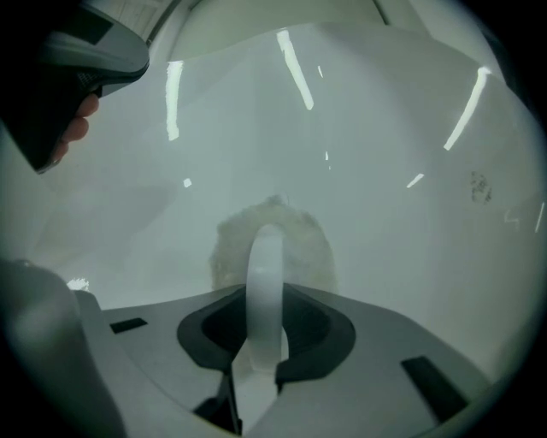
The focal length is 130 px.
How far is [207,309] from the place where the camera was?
59 millimetres
